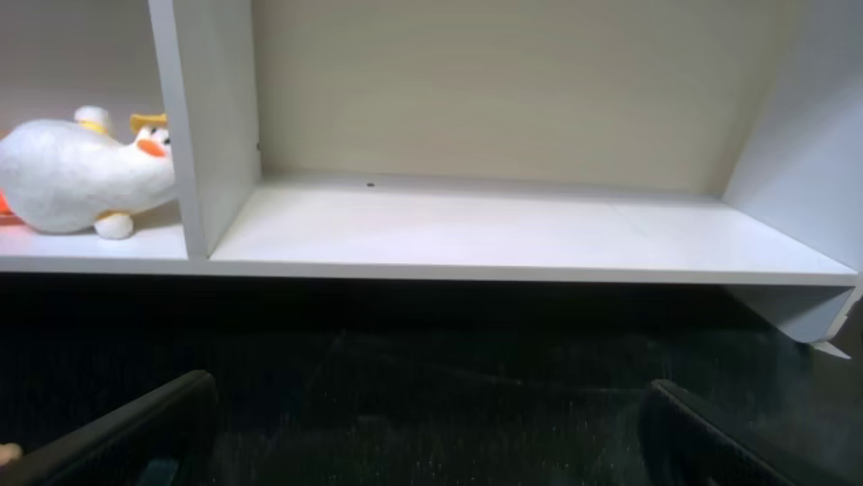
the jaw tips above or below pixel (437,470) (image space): Above.
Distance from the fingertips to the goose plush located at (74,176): 30.5 cm.
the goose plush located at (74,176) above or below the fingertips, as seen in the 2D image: Above.
